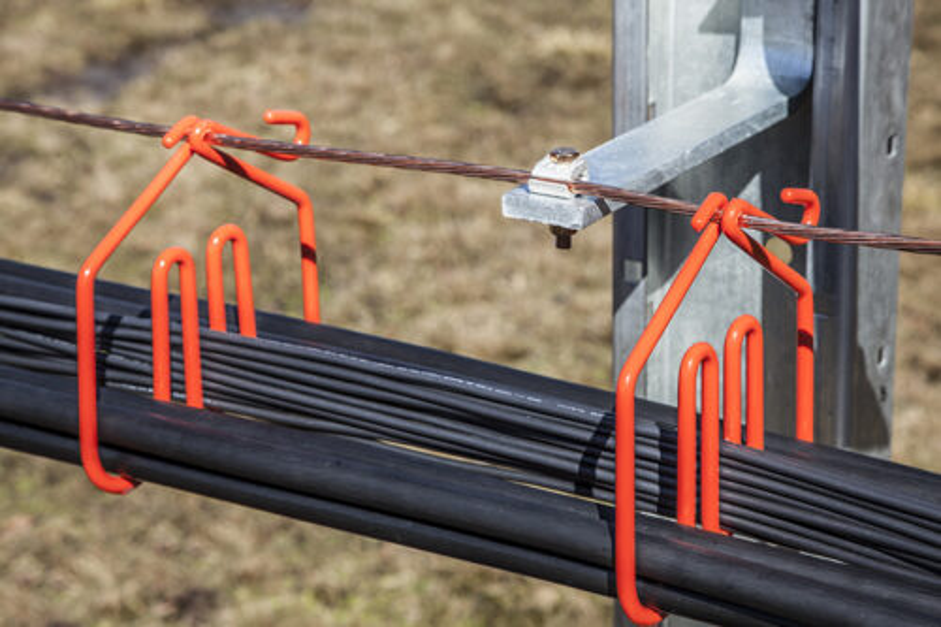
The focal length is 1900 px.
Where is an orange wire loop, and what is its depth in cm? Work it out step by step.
Pixel: (128, 225)
Endpoints: (83, 466), (275, 112)
Apparent span = √((275 − 83)² + (466 − 112)²) = 403 px
Actual span ≈ 20.8 cm
Distance = focal length × actual span / apparent span = 1900 × 20.8 / 403 = 98.1 cm
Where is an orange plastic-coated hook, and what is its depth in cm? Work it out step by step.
Pixel: (627, 413)
Endpoints: (627, 616), (710, 194)
Apparent span = √((710 − 627)² + (616 − 194)²) = 430 px
Actual span ≈ 19.3 cm
Distance = focal length × actual span / apparent span = 1900 × 19.3 / 430 = 85.3 cm
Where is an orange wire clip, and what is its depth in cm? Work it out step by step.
Pixel: (706, 362)
Endpoints: (627, 614), (789, 189)
Apparent span = √((789 − 627)² + (614 − 189)²) = 455 px
Actual span ≈ 20.9 cm
Distance = focal length × actual span / apparent span = 1900 × 20.9 / 455 = 87.3 cm
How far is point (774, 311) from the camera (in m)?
1.12
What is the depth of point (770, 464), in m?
0.89
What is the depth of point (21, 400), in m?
1.00
